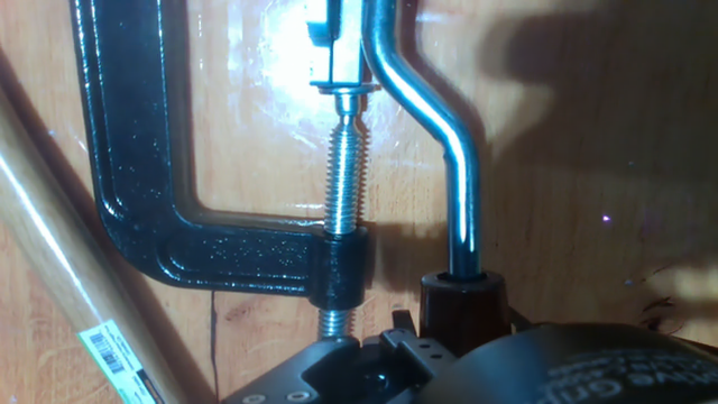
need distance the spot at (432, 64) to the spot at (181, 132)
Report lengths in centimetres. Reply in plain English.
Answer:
Around 12.2 cm.
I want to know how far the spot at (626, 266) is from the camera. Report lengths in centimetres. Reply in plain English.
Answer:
Depth: 25.3 cm.
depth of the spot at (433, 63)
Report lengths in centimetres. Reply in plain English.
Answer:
The depth is 23.1 cm.
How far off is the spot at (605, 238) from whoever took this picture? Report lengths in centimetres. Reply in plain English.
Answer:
It's about 24.9 cm away.
